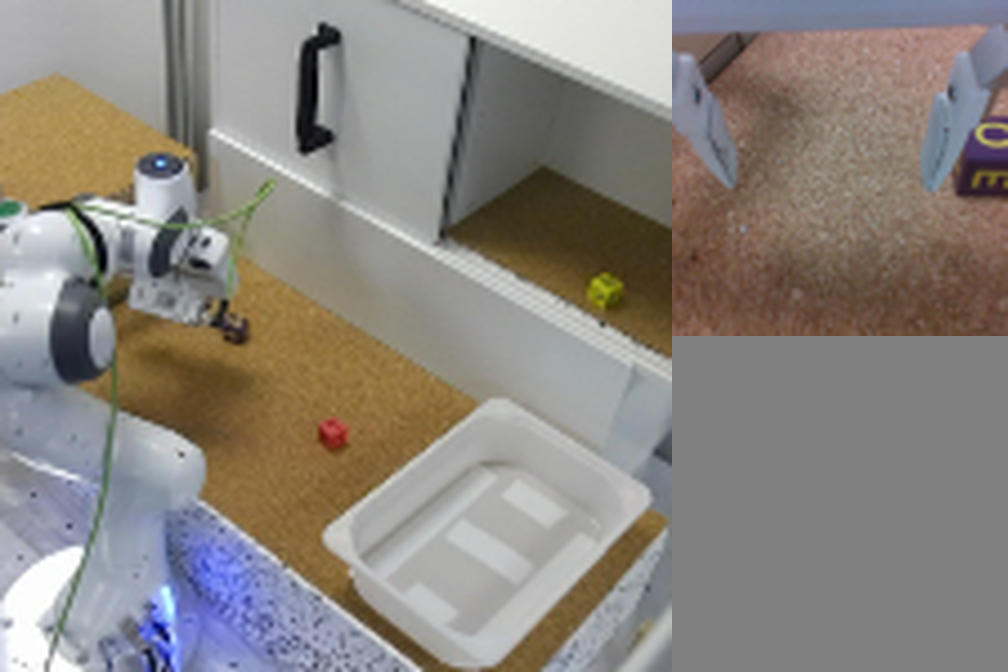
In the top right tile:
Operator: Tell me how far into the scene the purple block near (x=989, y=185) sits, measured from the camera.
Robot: Roughly 242 mm.
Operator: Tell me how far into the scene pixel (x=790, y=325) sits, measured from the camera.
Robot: Roughly 204 mm.
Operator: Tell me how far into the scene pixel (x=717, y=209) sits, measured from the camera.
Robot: Roughly 249 mm.
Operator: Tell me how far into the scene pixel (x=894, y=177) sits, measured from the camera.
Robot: Roughly 263 mm.
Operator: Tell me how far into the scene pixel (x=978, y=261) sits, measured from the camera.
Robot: Roughly 223 mm.
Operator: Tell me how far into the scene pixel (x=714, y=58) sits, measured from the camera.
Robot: Roughly 348 mm.
